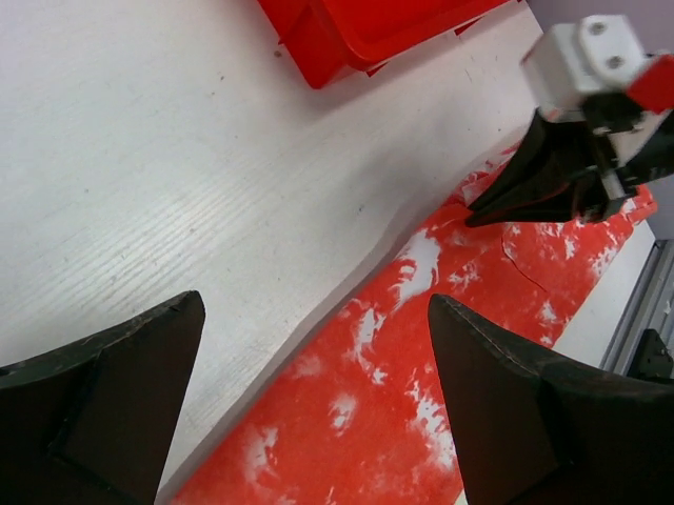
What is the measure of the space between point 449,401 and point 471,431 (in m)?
0.020

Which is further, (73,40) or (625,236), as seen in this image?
(625,236)

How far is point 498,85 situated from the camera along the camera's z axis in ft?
1.545

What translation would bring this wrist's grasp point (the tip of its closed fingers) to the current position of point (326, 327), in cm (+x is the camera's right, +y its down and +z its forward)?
(0.4, 3.4, 14.7)

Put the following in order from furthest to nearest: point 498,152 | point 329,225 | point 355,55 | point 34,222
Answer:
point 498,152 > point 329,225 > point 355,55 > point 34,222

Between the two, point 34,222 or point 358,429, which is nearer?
point 34,222

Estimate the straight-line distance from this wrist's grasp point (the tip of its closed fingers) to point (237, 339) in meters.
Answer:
0.146

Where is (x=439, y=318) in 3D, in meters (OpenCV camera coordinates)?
(0.036, 0.020, 0.136)

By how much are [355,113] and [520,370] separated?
31.7 cm

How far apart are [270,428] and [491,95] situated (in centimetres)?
41.5

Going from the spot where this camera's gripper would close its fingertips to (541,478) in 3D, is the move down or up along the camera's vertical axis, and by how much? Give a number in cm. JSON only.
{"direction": "down", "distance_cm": 2.2}

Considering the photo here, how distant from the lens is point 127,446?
0.097m

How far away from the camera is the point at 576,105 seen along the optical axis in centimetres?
19.9

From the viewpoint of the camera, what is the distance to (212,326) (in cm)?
27.1

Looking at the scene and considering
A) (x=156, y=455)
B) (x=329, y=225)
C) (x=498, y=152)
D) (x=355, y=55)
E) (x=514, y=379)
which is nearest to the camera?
(x=514, y=379)

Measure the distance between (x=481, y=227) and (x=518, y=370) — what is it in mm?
317

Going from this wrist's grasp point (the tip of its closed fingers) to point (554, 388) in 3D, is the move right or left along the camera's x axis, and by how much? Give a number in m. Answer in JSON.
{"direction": "right", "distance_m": 0.042}

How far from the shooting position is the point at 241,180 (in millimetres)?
296

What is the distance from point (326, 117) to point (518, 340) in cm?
28.5

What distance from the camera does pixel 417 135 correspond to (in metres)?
0.394

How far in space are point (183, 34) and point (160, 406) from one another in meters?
0.272

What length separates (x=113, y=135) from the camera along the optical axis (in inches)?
10.14

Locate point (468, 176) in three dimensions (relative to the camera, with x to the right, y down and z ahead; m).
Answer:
(0.132, -0.076, 0.392)

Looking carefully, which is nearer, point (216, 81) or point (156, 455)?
point (156, 455)

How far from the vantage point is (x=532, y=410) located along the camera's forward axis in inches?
2.87

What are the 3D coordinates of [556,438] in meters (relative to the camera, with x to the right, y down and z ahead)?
(0.036, 0.029, 0.065)

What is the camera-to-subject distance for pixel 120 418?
93 mm
